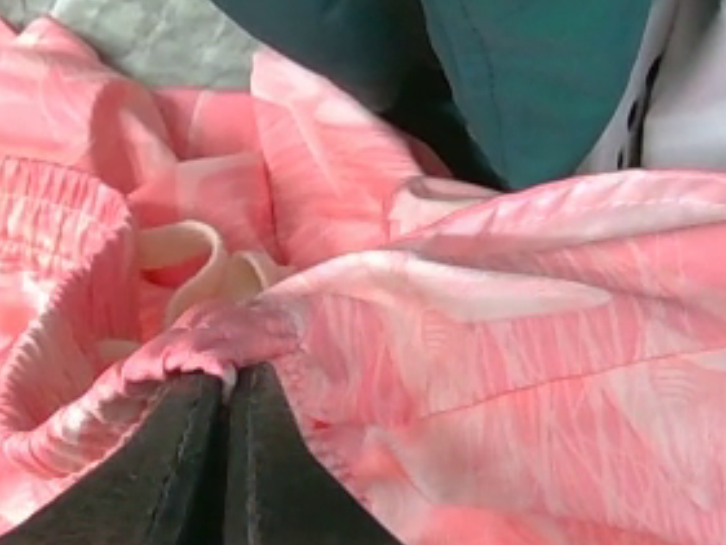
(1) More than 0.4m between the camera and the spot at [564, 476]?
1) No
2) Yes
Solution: 1) No
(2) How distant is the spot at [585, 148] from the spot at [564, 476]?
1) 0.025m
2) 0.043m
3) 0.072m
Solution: 3) 0.072m
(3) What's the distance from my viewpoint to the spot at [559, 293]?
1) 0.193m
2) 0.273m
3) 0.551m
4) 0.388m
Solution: 1) 0.193m
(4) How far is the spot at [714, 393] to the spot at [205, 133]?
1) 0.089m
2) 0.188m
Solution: 2) 0.188m
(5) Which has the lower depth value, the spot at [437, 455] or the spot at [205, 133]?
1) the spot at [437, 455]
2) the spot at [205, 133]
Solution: 1) the spot at [437, 455]
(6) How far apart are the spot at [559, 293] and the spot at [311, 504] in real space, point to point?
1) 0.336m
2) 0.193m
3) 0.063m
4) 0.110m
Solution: 4) 0.110m
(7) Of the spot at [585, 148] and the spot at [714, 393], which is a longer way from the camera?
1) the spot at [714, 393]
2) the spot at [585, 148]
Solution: 2) the spot at [585, 148]
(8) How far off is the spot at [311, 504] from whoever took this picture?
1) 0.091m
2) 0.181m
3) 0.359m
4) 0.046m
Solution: 1) 0.091m
